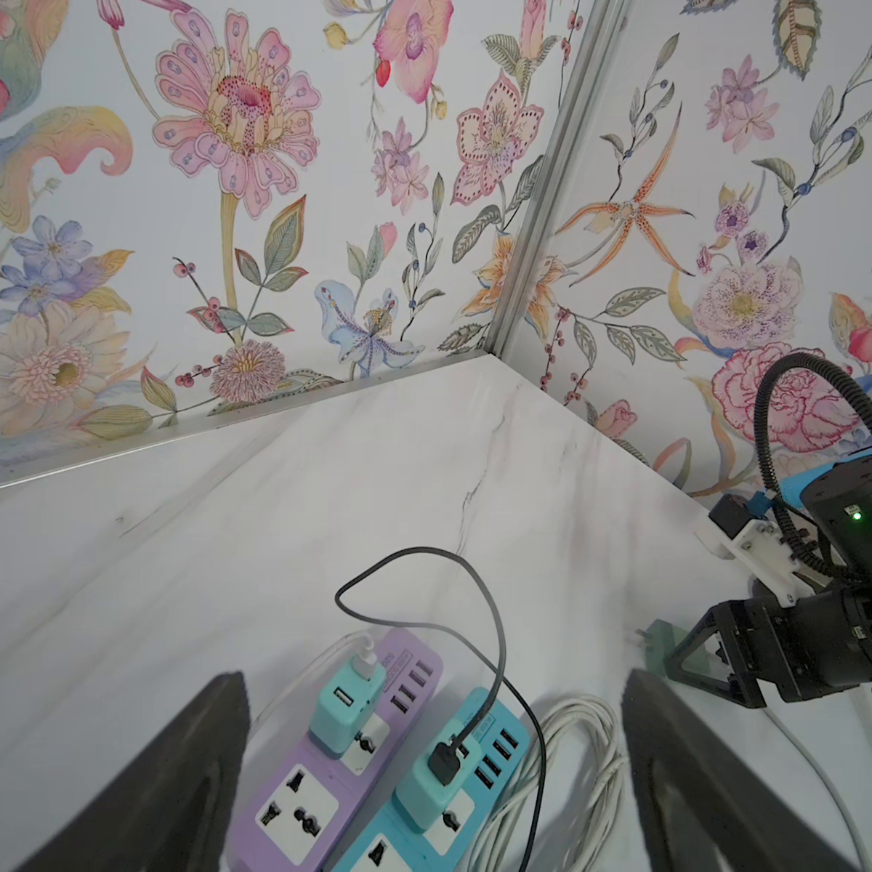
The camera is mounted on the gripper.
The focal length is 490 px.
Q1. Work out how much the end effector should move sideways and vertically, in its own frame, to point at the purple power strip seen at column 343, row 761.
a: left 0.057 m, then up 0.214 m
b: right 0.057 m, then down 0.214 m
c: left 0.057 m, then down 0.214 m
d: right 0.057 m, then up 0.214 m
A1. c

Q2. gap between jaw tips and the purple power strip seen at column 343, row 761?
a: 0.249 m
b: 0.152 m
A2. a

